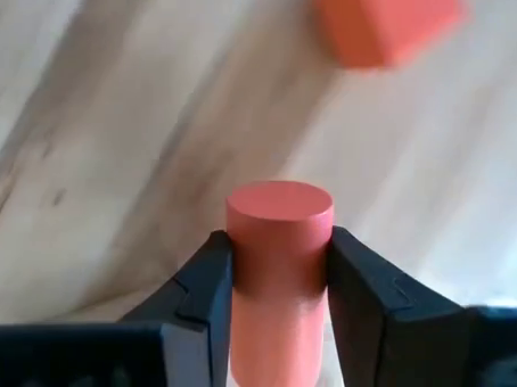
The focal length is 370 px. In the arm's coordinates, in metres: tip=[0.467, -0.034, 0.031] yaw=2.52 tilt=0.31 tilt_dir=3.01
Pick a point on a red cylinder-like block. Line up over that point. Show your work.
Red cylinder-like block: at (279, 210)
Spot straight below the gripper: (273, 246)
Error right in the image ≈ -0.005 m
Error up in the image ≈ 0.015 m
Image right, in the arm's axes = (cos(yaw), sin(yaw)) = (cos(2.52), sin(2.52)) = (-0.813, 0.582)
Image up, in the arm's axes = (-sin(yaw), cos(yaw)) = (-0.582, -0.813)
Move = error right · image right + error up · image up = -0.005 · (-0.813, 0.582) + 0.015 · (-0.582, -0.813) = (-0.005, -0.015) m
New position = tip + move = (0.467, -0.034) + (-0.005, -0.015) = (0.462, -0.049) m
Distance to move = √((-0.005)² + (-0.015)²) = 0.016 m
Already lined up (within 0.02 m)? 0.016 < 0.02, so yes
